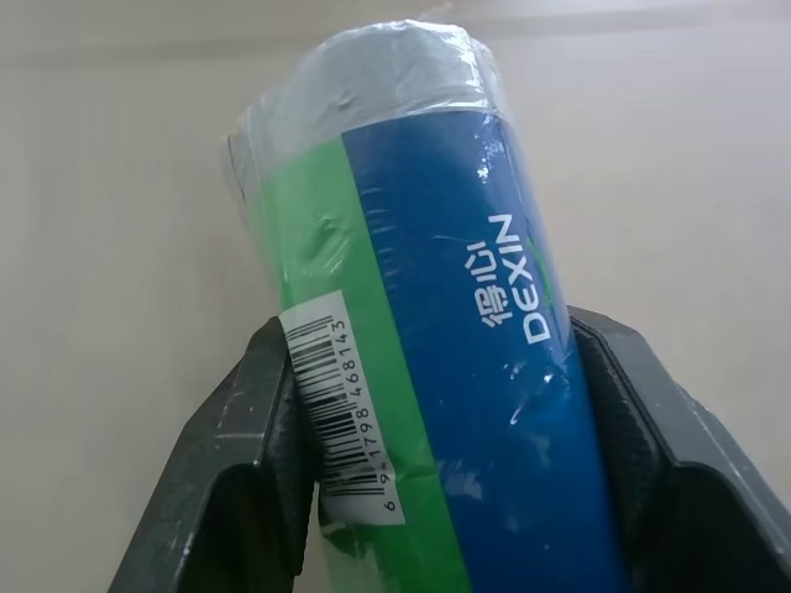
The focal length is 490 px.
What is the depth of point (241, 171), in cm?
8.7
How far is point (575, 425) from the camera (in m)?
0.066
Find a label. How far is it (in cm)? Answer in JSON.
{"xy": [496, 408], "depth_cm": 6.4}
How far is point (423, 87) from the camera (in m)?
0.073
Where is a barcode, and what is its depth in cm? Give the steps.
Pixel: (340, 413)
Endpoints: (316, 297), (366, 525)
Size in pixels = √((366 - 316)² + (525 - 297)²) = 233 px
Actual size ≈ 3.3 cm
Depth = focal length × actual size / size in pixels = 490 × 3.3 / 233 = 6.9 cm
